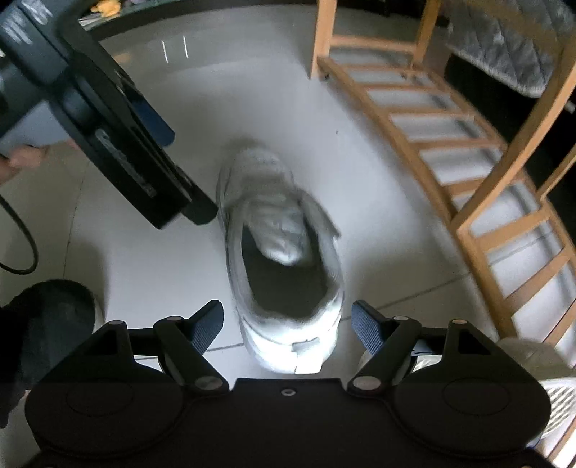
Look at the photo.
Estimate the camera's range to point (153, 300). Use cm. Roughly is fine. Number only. 22
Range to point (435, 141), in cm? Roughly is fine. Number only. 31
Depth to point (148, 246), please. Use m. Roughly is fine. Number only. 0.25
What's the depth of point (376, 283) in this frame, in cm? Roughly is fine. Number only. 24
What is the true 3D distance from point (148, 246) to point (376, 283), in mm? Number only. 229
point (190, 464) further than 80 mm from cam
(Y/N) N.
